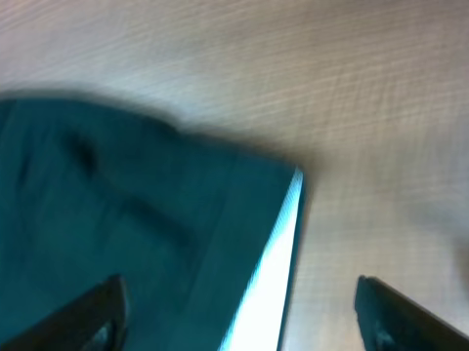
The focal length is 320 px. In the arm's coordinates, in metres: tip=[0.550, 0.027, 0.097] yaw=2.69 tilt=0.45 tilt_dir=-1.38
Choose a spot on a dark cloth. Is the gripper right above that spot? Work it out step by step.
Dark cloth: pixel (89, 195)
Spot straight below the gripper: (297, 219)
Gap right in the picture ≈ -0.160 m
Gap up in the picture ≈ 0.008 m
Picture right, in the arm's axes = (cos(yaw), sin(yaw)) = (cos(2.69), sin(2.69)) = (-0.900, 0.436)
Picture up, in the arm's axes = (-sin(yaw), cos(yaw)) = (-0.436, -0.900)
Move = gap right · picture right + gap up · picture up = -0.160 · (-0.900, 0.436) + 0.008 · (-0.436, -0.900) = (0.141, -0.077) m
Target = tip + move = (0.550, 0.027) + (0.141, -0.077) = (0.691, -0.050) m
Distance to move = √(0.141² + (-0.077)²) = 0.161 m
Lined up (within 0.02 m)? 0.161 ≥ 0.02, so no
